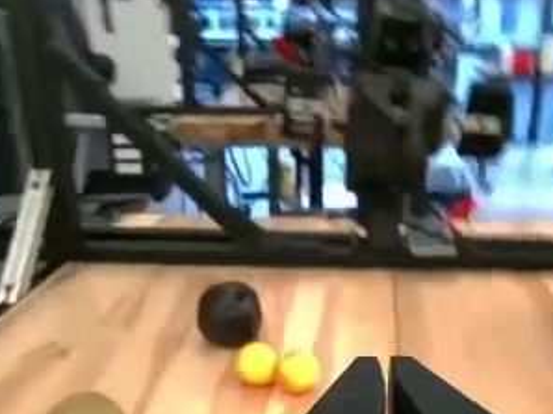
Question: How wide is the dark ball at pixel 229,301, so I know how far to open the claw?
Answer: approx. 5.4cm

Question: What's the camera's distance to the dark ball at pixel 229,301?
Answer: approx. 51.5cm

